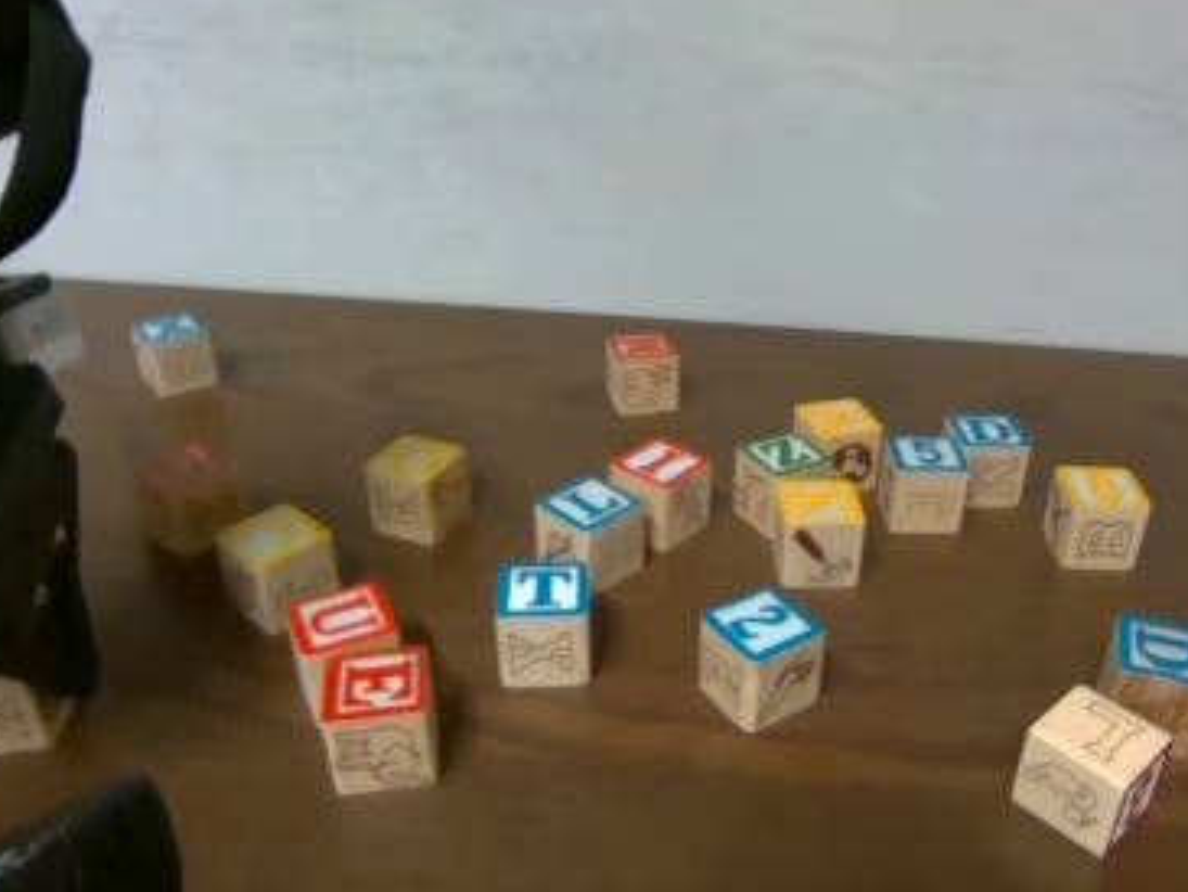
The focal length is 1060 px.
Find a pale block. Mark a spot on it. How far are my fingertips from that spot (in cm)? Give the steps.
Where the fingertips would meet: at (694, 875), depth ≈ 9.5 cm
Pale block: at (659, 473), depth ≈ 41.4 cm
Ahead = object depth - fingertip depth = 41.4 - 9.5 = 31.9 cm
Right of the fingertips ≈ -1.4 cm
Down from the fingertips ≈ -4.0 cm
Straight-line distance = √(ahead² + right² + down²) = √(31.9² + (-1.4)² + (-4.0)²) = 32.2 cm
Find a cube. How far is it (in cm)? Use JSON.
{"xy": [1157, 682], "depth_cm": 32.3}
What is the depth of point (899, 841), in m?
0.305
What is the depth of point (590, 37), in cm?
55.1
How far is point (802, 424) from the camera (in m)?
0.453
